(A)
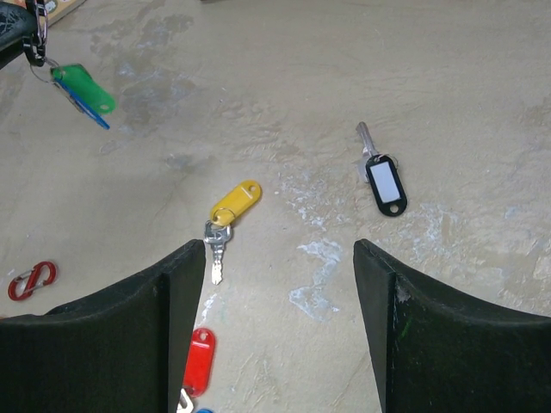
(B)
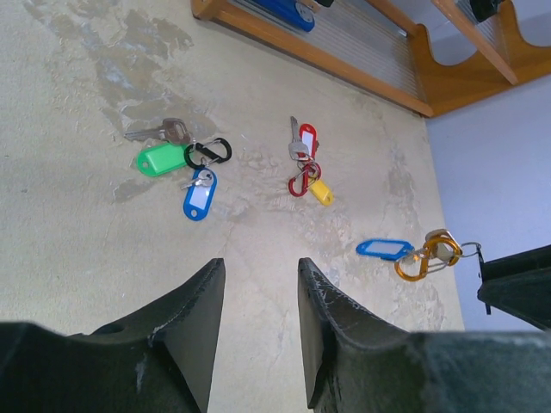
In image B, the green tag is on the left.
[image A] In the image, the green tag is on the left.
